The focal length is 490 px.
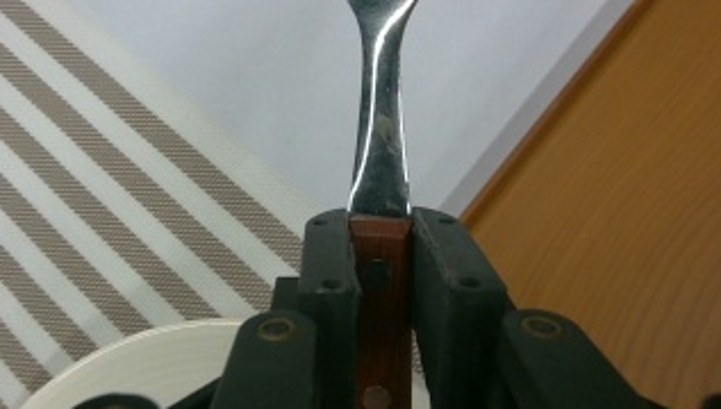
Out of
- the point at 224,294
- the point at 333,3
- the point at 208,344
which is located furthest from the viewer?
the point at 333,3

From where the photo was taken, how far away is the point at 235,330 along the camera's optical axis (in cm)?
16.0

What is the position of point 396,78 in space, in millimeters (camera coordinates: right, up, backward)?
(7, 24, -94)

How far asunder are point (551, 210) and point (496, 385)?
0.129 meters

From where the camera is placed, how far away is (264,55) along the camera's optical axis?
0.217 metres

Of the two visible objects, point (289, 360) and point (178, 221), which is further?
point (178, 221)

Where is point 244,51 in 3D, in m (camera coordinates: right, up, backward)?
(-0.052, 0.068, -0.218)

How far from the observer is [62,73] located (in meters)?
0.224

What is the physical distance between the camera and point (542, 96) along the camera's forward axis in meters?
0.202

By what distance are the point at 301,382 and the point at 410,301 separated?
3.9 cm

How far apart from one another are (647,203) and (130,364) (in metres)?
0.193

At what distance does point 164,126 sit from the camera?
214 mm

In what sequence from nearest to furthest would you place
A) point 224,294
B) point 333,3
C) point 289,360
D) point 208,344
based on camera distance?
point 289,360, point 208,344, point 224,294, point 333,3

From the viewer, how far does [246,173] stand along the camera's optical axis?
206 millimetres

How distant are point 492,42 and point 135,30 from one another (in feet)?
0.529

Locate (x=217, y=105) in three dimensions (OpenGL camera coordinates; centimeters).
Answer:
(-6.3, 4.3, -21.4)

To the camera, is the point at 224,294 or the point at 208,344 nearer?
the point at 208,344

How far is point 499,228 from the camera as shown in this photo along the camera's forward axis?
190 mm

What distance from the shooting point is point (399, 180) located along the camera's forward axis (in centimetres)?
9.6

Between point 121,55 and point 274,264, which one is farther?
point 121,55

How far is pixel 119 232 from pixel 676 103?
0.753 ft

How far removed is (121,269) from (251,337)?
16.1 centimetres

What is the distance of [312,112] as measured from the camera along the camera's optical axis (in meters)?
0.209
